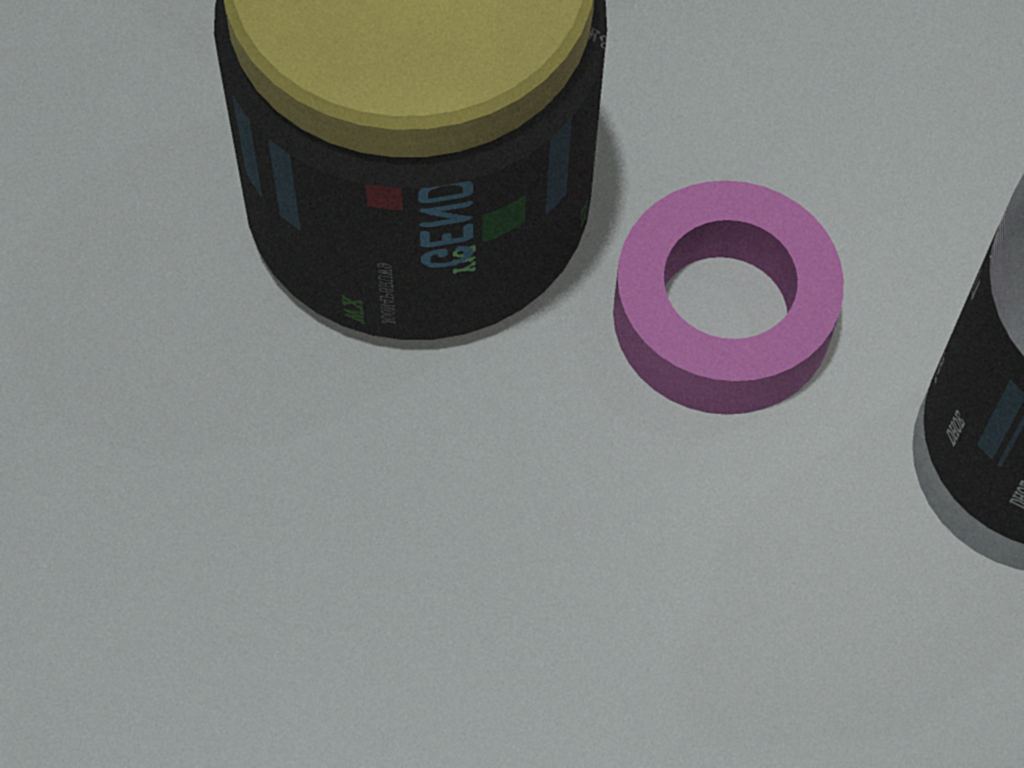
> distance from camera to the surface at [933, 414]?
The surface at [933, 414] has a depth from the camera of 20.2 in.
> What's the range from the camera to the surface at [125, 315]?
The range from the camera to the surface at [125, 315] is 21.6 in.
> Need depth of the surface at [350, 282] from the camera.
The camera is separated from the surface at [350, 282] by 20.4 in.
